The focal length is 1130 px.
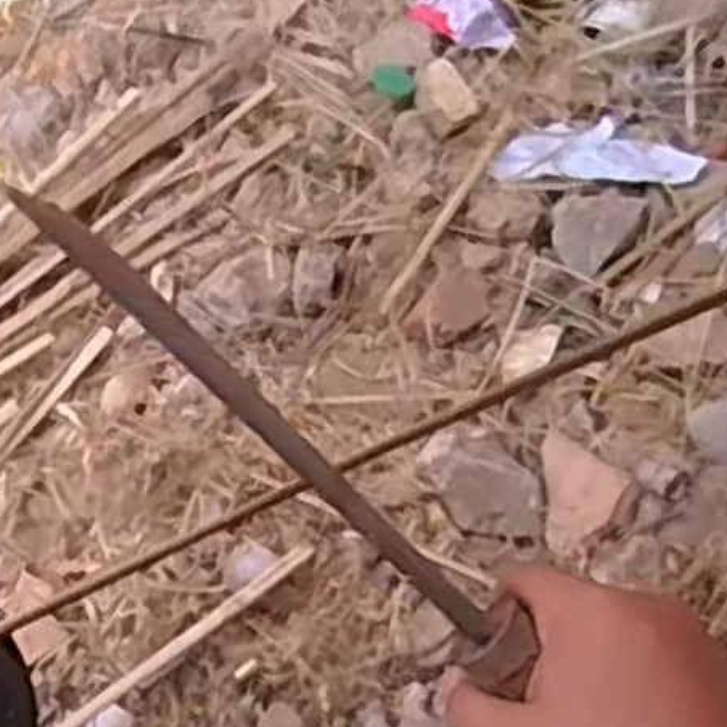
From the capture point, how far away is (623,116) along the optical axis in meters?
1.151

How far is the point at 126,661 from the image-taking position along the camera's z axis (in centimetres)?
81.2

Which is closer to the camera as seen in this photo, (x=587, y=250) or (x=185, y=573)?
(x=185, y=573)

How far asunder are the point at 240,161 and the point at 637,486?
48.0 cm

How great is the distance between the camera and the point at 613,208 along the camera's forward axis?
3.368 ft

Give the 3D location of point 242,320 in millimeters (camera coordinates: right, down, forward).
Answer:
(-106, -35, 981)

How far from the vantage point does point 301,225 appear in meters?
1.045

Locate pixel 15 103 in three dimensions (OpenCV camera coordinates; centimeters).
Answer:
(-34.4, -25.4, 112.7)

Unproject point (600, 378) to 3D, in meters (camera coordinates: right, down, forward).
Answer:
(0.193, 0.015, 0.952)

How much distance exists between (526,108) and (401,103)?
0.414 ft

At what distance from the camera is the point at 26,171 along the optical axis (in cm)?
107.8

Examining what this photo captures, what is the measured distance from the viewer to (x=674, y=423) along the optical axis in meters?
0.931

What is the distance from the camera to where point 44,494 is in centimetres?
88.0

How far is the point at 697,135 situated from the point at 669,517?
1.425 ft

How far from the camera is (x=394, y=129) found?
111.1cm

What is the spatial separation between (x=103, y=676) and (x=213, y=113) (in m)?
0.561

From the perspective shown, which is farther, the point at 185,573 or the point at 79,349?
the point at 79,349

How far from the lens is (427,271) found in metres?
1.004

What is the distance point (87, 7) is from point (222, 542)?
2.145 feet

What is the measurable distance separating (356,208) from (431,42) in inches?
8.59
